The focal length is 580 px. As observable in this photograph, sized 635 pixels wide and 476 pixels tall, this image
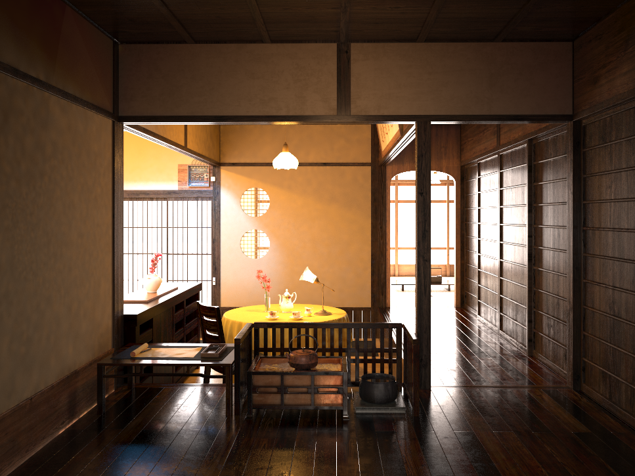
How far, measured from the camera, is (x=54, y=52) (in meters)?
3.40

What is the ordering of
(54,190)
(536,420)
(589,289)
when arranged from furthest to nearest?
(589,289) → (536,420) → (54,190)

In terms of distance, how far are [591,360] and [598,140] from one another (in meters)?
1.57

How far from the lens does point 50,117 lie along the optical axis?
3.37 metres

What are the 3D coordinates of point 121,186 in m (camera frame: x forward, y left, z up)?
(4.46, 1.50, 0.39)

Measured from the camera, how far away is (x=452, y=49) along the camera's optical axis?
4295mm

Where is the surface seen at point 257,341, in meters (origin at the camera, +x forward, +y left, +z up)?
(4.37, 0.44, -0.77)

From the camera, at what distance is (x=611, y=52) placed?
12.1ft

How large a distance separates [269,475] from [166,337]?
8.94ft

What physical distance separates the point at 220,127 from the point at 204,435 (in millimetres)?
5548

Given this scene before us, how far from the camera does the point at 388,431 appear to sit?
3541 millimetres

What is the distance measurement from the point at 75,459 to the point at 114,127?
7.61 feet

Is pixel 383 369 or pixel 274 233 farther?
pixel 274 233

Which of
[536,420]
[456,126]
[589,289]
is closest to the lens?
[536,420]

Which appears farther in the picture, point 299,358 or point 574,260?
point 574,260

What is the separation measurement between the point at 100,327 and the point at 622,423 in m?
3.50

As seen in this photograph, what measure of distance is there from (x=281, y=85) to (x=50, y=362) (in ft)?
8.00

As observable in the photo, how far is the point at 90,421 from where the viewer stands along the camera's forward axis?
3.73 m

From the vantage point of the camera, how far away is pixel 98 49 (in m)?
4.04

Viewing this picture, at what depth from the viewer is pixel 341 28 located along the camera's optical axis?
3975mm

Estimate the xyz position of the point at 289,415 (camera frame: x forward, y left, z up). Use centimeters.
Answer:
(383, 18, -115)

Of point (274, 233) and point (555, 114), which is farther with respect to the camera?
point (274, 233)

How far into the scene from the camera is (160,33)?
13.6 feet
